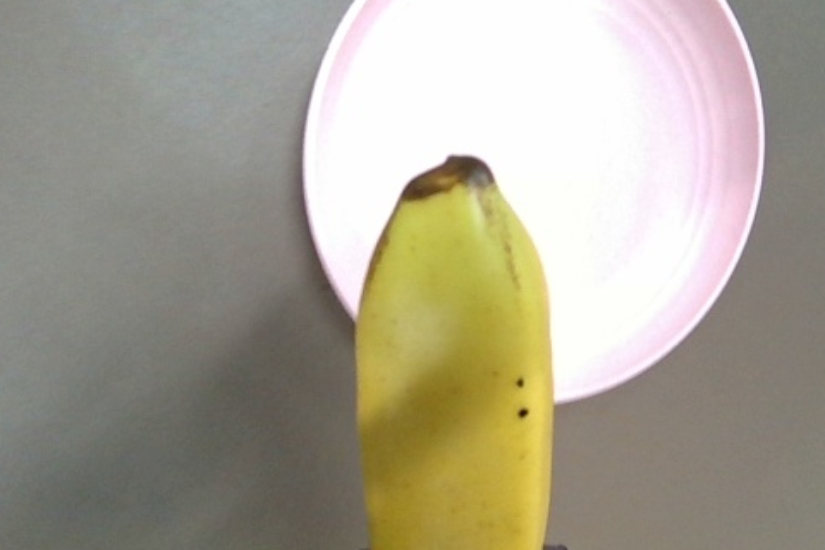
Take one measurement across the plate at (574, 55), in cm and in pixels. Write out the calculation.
Real size ≈ 19.3 cm
Opposite edges: (327, 51), (749, 223)
Apparent size = sqrt((749 - 327)^2 + (223 - 51)^2) = 456 px
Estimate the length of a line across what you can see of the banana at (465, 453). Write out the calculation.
Real size ≈ 3.5 cm
Opposite edges: (361, 457), (551, 451)
Apparent size = sqrt((551 - 361)^2 + (457 - 451)^2) = 190 px
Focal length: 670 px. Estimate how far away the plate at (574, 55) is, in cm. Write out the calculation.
Distance = focal length * real size / apparent size = 670 * 19.3 / 456 = 28.4 cm
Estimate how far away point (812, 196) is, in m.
0.34
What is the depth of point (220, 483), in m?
0.29
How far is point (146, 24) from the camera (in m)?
0.23
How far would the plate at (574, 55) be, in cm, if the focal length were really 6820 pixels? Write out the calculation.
Distance = focal length * real size / apparent size = 6820 * 19.3 / 456 = 288.7 cm
